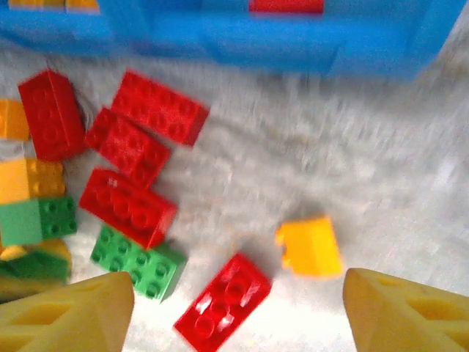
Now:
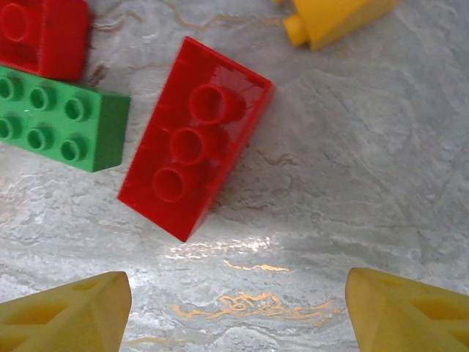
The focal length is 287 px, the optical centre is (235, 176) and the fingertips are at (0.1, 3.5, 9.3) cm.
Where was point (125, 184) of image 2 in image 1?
[180, 321]
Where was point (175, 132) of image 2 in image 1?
[214, 300]
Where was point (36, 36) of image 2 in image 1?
[151, 230]
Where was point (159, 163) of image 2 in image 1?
[201, 313]
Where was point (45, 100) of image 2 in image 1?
[145, 262]
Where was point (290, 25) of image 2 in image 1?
[284, 261]
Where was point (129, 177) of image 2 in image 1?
[182, 317]
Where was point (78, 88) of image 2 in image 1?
[164, 256]
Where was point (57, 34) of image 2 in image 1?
[161, 229]
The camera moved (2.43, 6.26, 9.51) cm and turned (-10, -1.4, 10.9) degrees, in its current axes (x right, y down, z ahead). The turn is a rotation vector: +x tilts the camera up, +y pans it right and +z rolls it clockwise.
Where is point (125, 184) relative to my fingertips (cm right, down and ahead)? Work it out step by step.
In image 1: (180, 321)
Lens distortion: small
Corrected for the turn = (180, 321) rotated by (10, 1.4, -10.9) degrees = (213, 269)
Parallax in x = 213 - 125 = 88 px
Pixels from centre = 213 - 235 = -22 px
Depth = (focal length · move right - pixels from centre · move ahead) / parallax = (287 · 2.43 - (-22) · 9.51) / 88 = (697.41 - (-209.22)) / 88 = 906.63 / 88 = 10.3 cm
Right of the camera = (x - centre x) · depth / focal length = (125 - 235) · 10.3 / 287 = -3.9 cm
Down from the camera = (y - centre y) · depth / focal length = (184 - 176) · 10.3 / 287 = 0.3 cm
Offset = (right, down, depth) - fingertips = (-3.9, 0.3, 10.3) - (0.1, 3.5, 9.3) = (-4.0, -3.2, 1.0) cm
Would closing now pinch that exact spot? no
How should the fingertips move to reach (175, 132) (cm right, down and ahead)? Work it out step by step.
In image 1: (214, 300)
Lens distortion: small
Corrected for the turn = (214, 300) rotated by (10, 1.4, -10.9) degrees = (240, 245)
Parallax in y = 245 - 132 = 113 px
Pixels from centre = 245 - 176 = 69 px
Depth = (focal length · move down - pixels from centre · move ahead) / parallax = (287 · 6.26 - 69 · 9.51) / 113 = (1796.62 - 656.19) / 113 = 1140.43 / 113 = 10.1 cm
Right of the camera = (x - centre x) · depth / focal length = (175 - 235) · 10.1 / 287 = -2.1 cm
Down from the camera = (y - centre y) · depth / focal length = (132 - 176) · 10.1 / 287 = -1.5 cm
Offset = (right, down, depth) - fingertips = (-2.1, -1.5, 10.1) - (0.1, 3.5, 9.3) = (-2.2, -5.0, 0.8) cm
Would closing now pinch that exact spot? no
